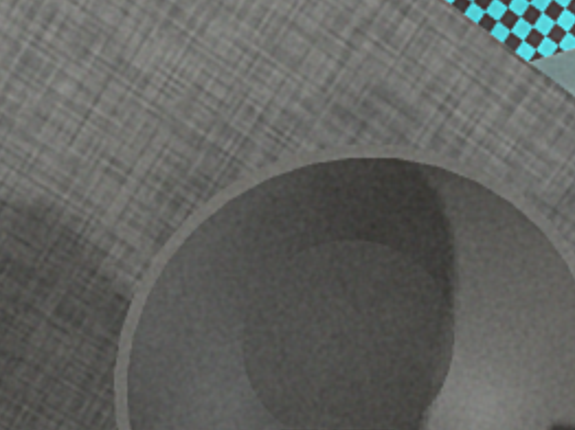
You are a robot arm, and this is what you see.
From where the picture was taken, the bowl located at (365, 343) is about 19.4 cm away.
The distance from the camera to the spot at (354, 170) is 16.1 cm.
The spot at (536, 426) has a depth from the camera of 17.3 cm.
